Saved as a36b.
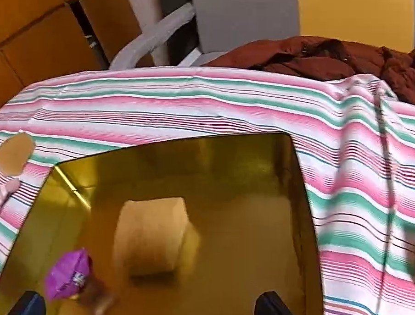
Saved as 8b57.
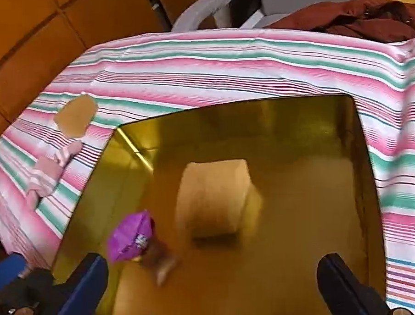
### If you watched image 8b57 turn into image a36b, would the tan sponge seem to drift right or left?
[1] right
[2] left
[2] left

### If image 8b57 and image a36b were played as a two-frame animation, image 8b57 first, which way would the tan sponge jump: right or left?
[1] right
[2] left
[2] left

